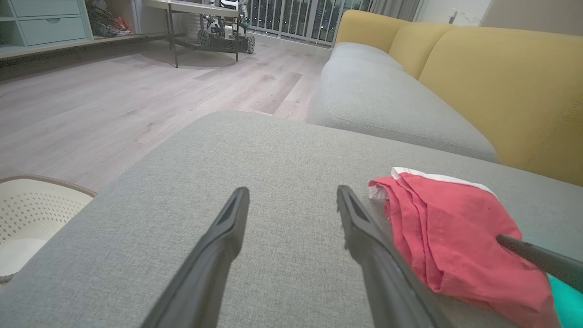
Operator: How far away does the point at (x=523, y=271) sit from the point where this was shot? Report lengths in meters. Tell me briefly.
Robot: Maybe 0.182 m.
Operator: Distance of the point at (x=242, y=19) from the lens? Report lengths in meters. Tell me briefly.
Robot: Depth: 2.436 m.
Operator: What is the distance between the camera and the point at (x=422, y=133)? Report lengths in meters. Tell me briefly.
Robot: Approximately 0.626 m.
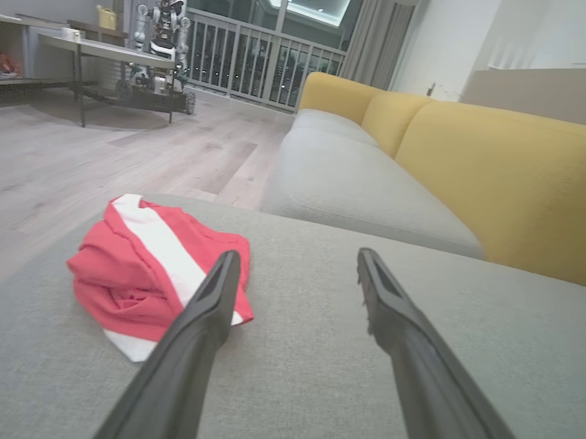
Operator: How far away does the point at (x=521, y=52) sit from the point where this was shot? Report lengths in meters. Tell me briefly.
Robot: Maybe 1.545 m.
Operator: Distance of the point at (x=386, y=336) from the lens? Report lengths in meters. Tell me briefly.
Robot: Depth: 0.081 m.
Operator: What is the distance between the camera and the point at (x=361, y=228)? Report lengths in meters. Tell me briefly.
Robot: Approximately 0.709 m.
